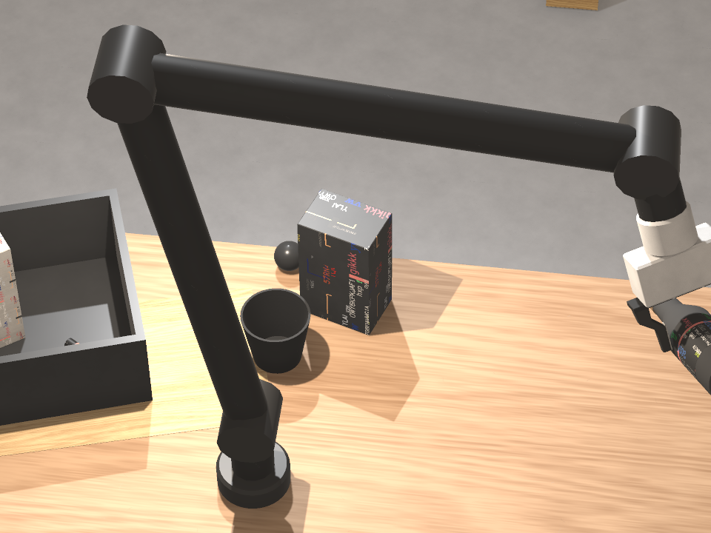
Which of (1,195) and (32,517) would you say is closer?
(32,517)

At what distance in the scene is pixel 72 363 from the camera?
3008mm

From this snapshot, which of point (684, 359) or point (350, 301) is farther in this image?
point (350, 301)

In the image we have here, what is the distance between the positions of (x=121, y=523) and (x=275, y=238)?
1495 mm

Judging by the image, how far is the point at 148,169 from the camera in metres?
2.574

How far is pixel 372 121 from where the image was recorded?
2534 mm

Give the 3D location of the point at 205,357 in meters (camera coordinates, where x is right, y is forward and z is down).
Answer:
(-0.172, 2.810, 0.105)

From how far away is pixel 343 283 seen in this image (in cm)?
310.9

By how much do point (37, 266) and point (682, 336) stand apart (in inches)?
37.74

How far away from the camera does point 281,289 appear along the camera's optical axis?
3.110 meters

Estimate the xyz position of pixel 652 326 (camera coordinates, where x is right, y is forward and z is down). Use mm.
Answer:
(325, 2687, 65)

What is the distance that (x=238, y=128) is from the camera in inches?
181.03

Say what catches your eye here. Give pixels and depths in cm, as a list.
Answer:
- cup (275, 328): 314.9 cm
- bottle (689, 337): 266.7 cm

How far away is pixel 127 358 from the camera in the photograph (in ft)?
9.919

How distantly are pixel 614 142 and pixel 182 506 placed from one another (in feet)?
2.490

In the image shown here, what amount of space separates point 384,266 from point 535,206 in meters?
1.371

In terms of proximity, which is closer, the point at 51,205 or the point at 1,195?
the point at 51,205

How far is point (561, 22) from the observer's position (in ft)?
15.689
